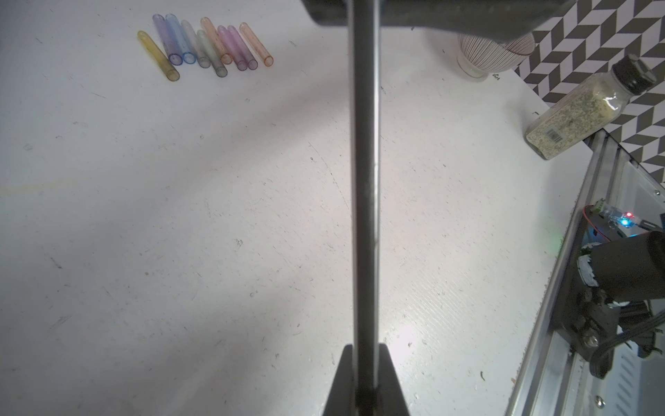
Which is more close to camera, the spice jar seen at (583, 108) or pixel (171, 323)?
[A] the spice jar seen at (583, 108)
[B] pixel (171, 323)
[B]
For pixel (550, 178) and pixel (593, 330), whose distance to the camera is larger?
[A] pixel (550, 178)
[B] pixel (593, 330)
[A]
Estimate how far from the lens pixel (411, 242) is.
[A] 10.5cm
[B] 22.4cm
[B]
Is pixel (289, 266) or pixel (612, 144) the nearer one?
[A] pixel (612, 144)
[B] pixel (289, 266)
[B]
What depth would a depth sensor at the camera report for pixel (586, 29)?
[A] 18.5cm
[B] 38.8cm
[B]
Not the pixel distance, the real one: how far is the spice jar seen at (583, 108) from pixel (593, 330)?
[A] 52.4cm
[B] 11.6cm
[C] 24.6cm
[C]
How far does pixel (586, 29) sit from pixel (289, 266)?
[A] 318.8cm
[B] 181.5cm
[C] 58.9cm
[D] 103.4cm
[C]
